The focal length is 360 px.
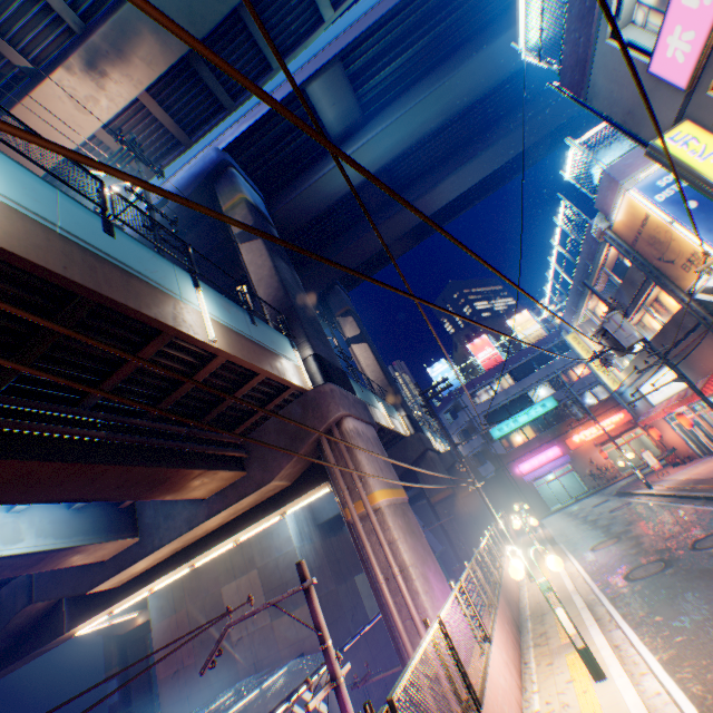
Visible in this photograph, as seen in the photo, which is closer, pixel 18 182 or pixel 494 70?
pixel 18 182

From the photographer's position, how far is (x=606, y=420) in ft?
121

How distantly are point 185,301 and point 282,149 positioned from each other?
1773cm

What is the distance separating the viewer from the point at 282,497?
13.8 m

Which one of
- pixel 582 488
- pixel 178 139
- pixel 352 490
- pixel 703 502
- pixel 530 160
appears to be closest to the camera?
pixel 352 490

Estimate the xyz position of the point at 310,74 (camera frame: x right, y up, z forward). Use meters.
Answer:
(-2.56, 15.65, 19.75)

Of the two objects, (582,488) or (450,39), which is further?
(582,488)

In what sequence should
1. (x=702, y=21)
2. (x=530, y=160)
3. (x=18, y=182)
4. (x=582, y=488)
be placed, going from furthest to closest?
(x=582, y=488), (x=530, y=160), (x=702, y=21), (x=18, y=182)

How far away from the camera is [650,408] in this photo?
976 inches

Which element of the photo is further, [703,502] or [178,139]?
[178,139]

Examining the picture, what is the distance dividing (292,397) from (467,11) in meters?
24.2

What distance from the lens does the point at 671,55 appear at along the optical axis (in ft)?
25.5

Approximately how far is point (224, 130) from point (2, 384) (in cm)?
1994

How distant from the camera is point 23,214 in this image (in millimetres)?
6082

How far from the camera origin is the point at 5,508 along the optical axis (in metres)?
11.0

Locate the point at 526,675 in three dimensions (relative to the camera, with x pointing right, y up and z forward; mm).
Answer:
(3701, -6953, 7766)

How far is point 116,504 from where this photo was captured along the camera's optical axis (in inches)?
551

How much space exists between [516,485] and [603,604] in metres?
30.3

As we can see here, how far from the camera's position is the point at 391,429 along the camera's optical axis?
73.4 ft

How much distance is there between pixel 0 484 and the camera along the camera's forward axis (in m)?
7.54

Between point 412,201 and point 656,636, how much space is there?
27.5 metres

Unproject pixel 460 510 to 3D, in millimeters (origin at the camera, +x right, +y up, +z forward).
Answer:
(6784, -10049, 23219)

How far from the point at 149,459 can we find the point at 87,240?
5.82 meters
